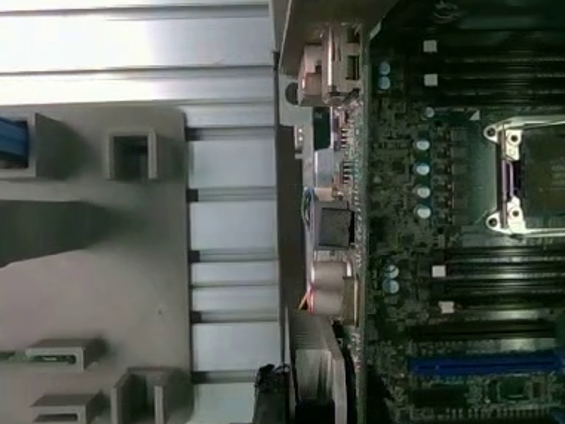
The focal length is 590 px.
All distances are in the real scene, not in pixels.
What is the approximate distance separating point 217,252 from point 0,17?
210mm

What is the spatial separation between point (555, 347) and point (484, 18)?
0.677ft

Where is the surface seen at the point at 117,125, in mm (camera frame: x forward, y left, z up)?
(377, 106, 56)

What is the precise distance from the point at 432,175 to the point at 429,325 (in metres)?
0.093

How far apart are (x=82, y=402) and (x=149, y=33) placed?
0.778 feet

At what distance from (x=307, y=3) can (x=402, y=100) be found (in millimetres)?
251

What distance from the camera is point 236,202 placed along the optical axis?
382 millimetres

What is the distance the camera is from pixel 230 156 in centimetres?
38.2

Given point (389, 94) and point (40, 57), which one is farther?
point (40, 57)

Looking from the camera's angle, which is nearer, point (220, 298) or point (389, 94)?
point (389, 94)

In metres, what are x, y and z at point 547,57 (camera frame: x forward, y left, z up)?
(0.357, -0.165, 0.096)

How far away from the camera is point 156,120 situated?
377 mm

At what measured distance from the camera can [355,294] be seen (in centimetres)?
13.1

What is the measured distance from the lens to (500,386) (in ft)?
1.188

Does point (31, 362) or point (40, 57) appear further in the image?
point (40, 57)

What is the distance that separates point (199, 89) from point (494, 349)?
0.819ft

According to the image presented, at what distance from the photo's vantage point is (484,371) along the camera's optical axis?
1.180 feet

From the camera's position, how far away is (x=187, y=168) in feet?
1.253

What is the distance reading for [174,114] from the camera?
0.377 metres

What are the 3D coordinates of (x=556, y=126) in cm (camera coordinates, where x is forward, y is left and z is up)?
(35.8, -17.0, 5.3)

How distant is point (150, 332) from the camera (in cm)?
37.8
